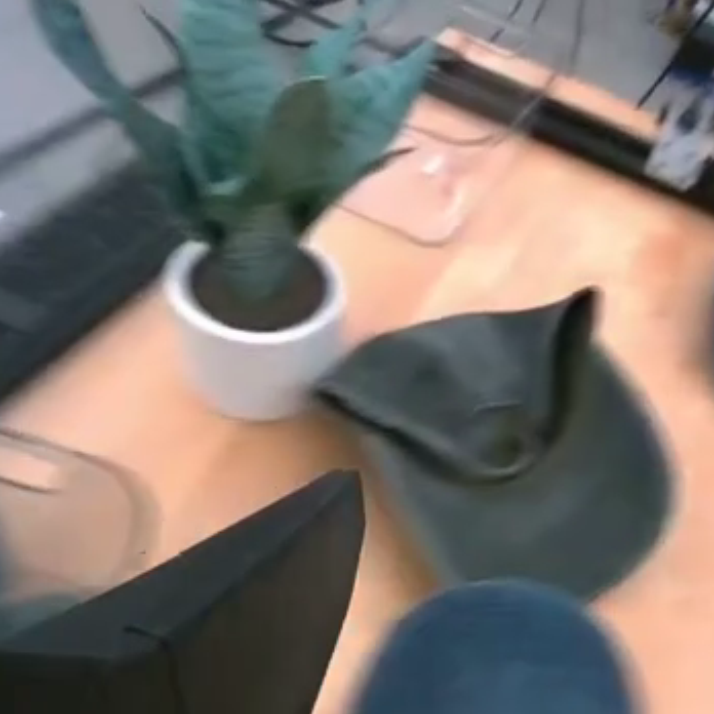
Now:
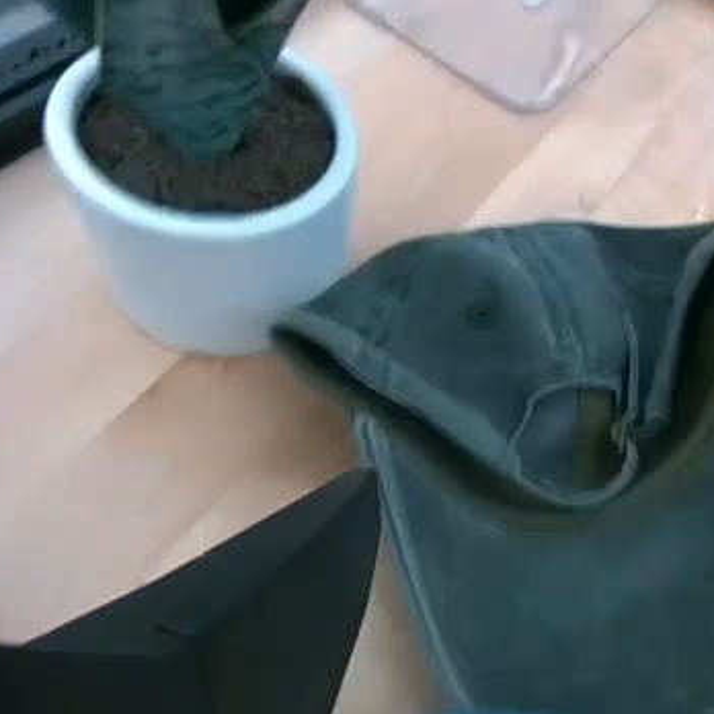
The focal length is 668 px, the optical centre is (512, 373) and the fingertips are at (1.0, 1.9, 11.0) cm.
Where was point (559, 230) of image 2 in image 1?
[470, 318]
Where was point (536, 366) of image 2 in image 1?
[465, 398]
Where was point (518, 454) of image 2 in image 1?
[462, 450]
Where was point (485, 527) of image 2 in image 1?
[451, 493]
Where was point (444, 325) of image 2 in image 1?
[408, 381]
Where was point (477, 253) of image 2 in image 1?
[422, 337]
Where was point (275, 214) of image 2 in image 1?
[305, 326]
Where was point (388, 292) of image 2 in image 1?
[372, 366]
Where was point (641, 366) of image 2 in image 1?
[527, 391]
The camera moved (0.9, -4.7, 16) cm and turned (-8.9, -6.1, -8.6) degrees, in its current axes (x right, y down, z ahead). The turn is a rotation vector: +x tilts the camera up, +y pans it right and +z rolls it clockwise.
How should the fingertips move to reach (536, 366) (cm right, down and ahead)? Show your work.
In image 1: (465, 398)
Lens distortion: small
Without the rotation = (465, 398) rotated by (8.9, 6.1, 8.6) degrees = (541, 292)
Parallax in y = 292 - 366 = -74 px
Pixels from centre = 292 - 373 = -81 px
Depth = (focal length * move down - pixels from centre * move ahead) / parallax = (668 * (-4.7) - (-81) * 16) / (-74) = (-3139.6 - (-1296)) / (-74) = -1843.6 / (-74) = 24.9 cm
Right of the camera = (x - centre x) * depth / focal length = (536 - 512) * 24.9 / 668 = 0.9 cm
Down from the camera = (y - centre y) * depth / focal length = (366 - 373) * 24.9 / 668 = -0.3 cm
Offset = (right, down, depth) - fingertips = (0.9, -0.3, 24.9) - (1.0, 1.9, 11.0) = (-0.1, -2.2, 13.9) cm
Would the fingertips close on that exact spot? no
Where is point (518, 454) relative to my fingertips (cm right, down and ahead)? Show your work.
In image 1: (462, 450)
Lens distortion: small
Without the rotation = (462, 450) rotated by (8.9, 6.1, 8.6) degrees = (530, 343)
Parallax in y = 343 - 454 = -111 px
Pixels from centre = 343 - 373 = -30 px
Depth = (focal length * move down - pixels from centre * move ahead) / parallax = (668 * (-4.7) - (-30) * 16) / (-111) = (-3139.6 - (-480)) / (-111) = -2659.6 / (-111) = 24.0 cm
Right of the camera = (x - centre x) * depth / focal length = (518 - 512) * 24.0 / 668 = 0.2 cm
Down from the camera = (y - centre y) * depth / focal length = (454 - 373) * 24.0 / 668 = 2.9 cm
Offset = (right, down, depth) - fingertips = (0.2, 2.9, 24.0) - (1.0, 1.9, 11.0) = (-0.8, 1.0, 13.0) cm
Would the fingertips close on that exact spot? no
